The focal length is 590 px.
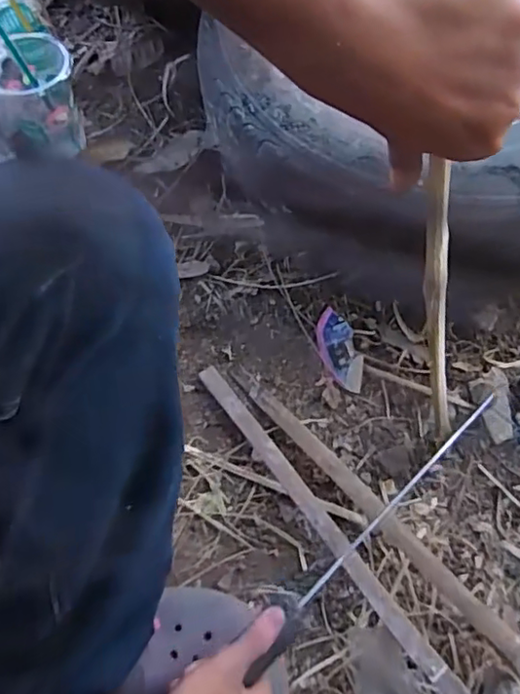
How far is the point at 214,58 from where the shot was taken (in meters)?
0.576

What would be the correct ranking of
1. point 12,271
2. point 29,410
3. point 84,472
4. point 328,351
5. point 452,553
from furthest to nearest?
point 328,351, point 452,553, point 84,472, point 29,410, point 12,271

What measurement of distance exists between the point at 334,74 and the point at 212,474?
19.74 inches

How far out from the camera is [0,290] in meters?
0.307

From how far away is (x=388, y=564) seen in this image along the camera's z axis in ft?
2.011

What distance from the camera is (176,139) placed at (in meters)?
0.776

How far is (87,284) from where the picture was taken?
0.993 feet

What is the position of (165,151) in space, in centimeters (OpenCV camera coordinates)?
(-12.5, -26.5, 77.0)

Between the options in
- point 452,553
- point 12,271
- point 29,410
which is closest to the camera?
point 12,271

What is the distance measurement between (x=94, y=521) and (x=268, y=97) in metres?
0.384

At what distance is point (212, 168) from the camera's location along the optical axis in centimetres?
74.8

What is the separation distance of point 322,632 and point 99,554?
0.266 m

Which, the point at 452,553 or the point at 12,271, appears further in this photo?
the point at 452,553

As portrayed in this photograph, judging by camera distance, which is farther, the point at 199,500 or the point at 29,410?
the point at 199,500

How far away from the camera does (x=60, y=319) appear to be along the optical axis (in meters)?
0.312

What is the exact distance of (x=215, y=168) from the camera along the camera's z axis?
74.8cm

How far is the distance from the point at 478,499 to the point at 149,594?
330 mm

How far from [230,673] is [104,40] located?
831 millimetres

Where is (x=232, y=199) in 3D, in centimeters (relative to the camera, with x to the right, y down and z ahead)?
(-3.4, -19.3, 74.1)

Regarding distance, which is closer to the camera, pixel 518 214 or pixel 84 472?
pixel 84 472

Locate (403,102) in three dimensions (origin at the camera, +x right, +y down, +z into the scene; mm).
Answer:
(60, -102, 227)

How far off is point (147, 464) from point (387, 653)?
0.317m

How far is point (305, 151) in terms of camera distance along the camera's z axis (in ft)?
1.709
